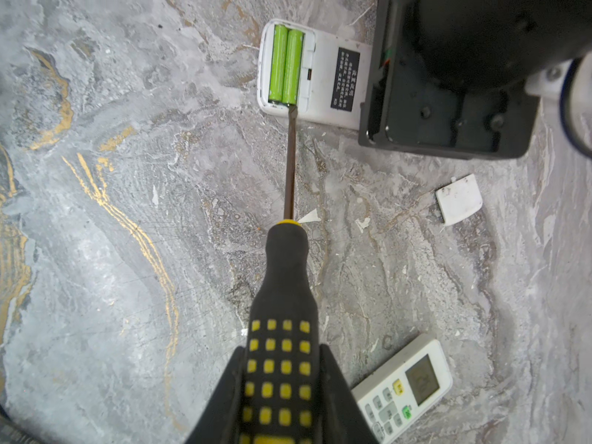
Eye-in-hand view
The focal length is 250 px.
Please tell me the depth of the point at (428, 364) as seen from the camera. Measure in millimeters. Somewhere near 232 millimeters.
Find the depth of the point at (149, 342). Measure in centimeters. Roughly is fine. About 16 centimeters from the camera.
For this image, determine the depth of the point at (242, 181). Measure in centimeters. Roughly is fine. It's 18 centimeters away.
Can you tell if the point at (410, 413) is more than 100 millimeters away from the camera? Yes
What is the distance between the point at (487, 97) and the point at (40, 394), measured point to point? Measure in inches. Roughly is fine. I'd say 11 inches.
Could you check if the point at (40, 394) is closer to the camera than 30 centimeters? Yes
